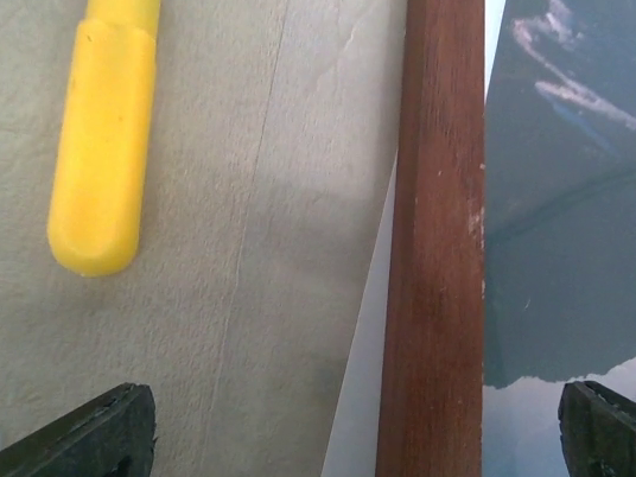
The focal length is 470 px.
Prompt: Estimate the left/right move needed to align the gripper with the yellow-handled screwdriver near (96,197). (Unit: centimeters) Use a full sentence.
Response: To line the gripper up with the yellow-handled screwdriver near (96,197), it needs to move 5.3cm to the left.

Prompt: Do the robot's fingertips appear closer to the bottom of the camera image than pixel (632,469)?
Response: No.

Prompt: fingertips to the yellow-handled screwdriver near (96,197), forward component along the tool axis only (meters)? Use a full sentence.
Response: Along where the gripper points, the separation between its tips and the yellow-handled screwdriver near (96,197) is 0.017m.

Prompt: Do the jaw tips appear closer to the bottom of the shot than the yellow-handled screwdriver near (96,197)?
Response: Yes.

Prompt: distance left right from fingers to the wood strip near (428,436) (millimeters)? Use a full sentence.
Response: With respect to the gripper tips, the lateral displacement of the wood strip near (428,436) is 16mm to the right.

